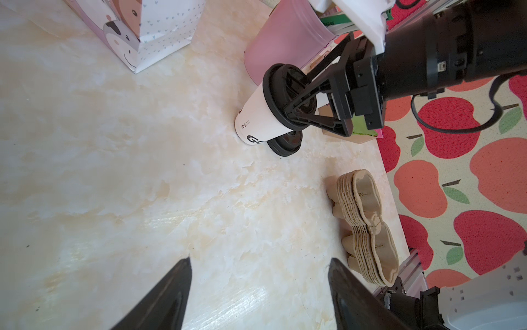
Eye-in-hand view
offset to the gift bag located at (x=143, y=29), gripper frame = 12.1 centimeters left; 11.7 centimeters up; 17.5 centimeters forward.
the tan pulp cup carrier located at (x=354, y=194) distance from fingertips = 32.4 centimeters.
tool tip to the black lid located at (x=284, y=145) = 27.7 centimeters.
